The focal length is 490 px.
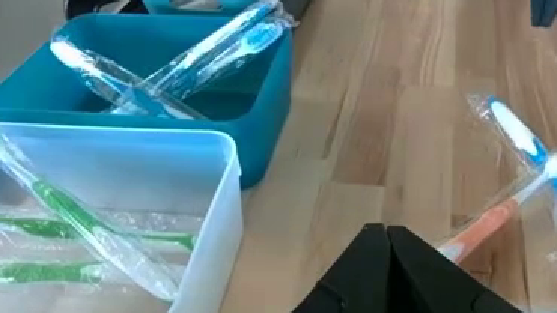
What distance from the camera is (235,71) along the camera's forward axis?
1.251ft

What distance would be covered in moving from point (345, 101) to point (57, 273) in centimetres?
24.0

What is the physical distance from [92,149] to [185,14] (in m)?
0.17

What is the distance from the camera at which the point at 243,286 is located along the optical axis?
11.35 inches

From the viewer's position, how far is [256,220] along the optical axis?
32.4 centimetres

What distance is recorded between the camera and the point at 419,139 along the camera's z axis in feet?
1.17

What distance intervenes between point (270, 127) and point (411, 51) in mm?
176

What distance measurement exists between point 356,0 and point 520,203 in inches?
12.41

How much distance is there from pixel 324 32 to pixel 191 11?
13.1 cm

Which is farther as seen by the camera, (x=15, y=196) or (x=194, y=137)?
(x=15, y=196)

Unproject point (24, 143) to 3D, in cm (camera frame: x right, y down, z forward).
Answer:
(-15.8, -0.8, 32.8)

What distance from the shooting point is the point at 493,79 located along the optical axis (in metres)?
0.40

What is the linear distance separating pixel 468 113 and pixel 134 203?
255 mm

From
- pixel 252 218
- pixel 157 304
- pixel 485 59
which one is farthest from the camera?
pixel 485 59

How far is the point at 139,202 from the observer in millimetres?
341

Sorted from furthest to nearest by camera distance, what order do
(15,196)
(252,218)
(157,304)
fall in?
1. (15,196)
2. (252,218)
3. (157,304)

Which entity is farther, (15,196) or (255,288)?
(15,196)

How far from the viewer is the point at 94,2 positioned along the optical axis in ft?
1.76

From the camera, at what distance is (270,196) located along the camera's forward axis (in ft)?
1.11

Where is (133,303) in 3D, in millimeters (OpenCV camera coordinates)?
(-82, 84, 287)

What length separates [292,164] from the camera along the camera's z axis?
0.36 meters

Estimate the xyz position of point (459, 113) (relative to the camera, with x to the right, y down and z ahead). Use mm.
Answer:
(142, -34, 369)

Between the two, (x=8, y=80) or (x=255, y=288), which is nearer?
(x=255, y=288)
